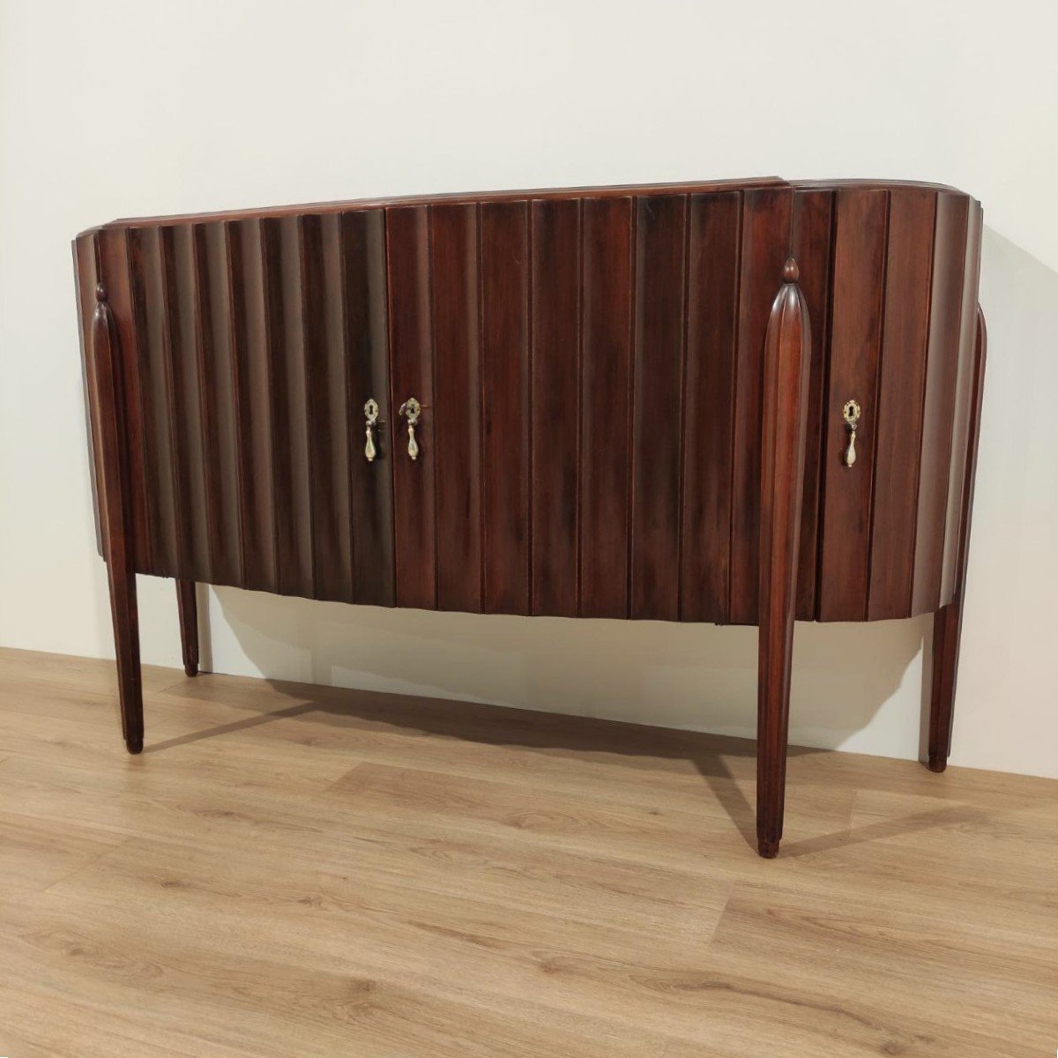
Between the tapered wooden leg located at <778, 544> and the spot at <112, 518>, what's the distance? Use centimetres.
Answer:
Approximately 112.5 centimetres.
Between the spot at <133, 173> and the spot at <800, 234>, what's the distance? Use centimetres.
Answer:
Approximately 151.8 centimetres.
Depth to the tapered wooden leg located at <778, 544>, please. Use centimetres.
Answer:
The depth is 235.8 centimetres.
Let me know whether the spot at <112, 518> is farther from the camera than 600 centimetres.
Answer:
no
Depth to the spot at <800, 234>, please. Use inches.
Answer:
Looks like 91.4 inches.
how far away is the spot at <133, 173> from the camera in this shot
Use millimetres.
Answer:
Depth: 3260 millimetres.
